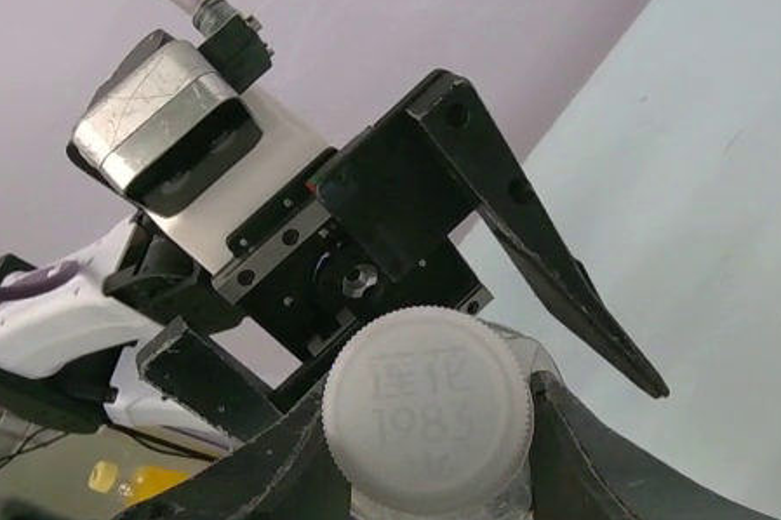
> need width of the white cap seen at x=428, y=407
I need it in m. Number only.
0.033
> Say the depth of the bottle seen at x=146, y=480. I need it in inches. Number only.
29.3
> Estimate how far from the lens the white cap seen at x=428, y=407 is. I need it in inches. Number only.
4.2
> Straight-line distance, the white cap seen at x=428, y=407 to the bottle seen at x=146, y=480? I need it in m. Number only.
0.740
